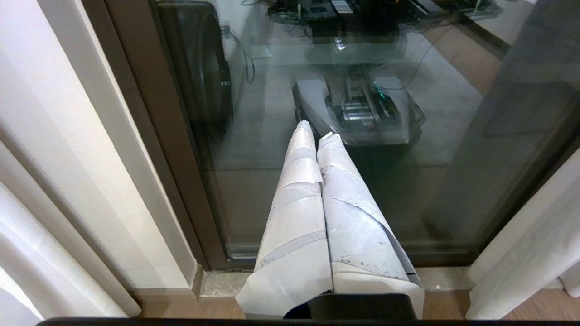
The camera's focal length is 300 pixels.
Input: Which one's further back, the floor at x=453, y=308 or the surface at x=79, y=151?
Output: floor at x=453, y=308
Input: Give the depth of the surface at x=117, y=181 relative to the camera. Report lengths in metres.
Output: 0.598
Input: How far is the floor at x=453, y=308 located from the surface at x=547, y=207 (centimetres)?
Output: 45.6
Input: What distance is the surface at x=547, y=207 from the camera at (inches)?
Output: 26.6
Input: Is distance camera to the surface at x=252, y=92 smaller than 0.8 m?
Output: Yes
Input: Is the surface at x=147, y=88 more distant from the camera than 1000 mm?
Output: No
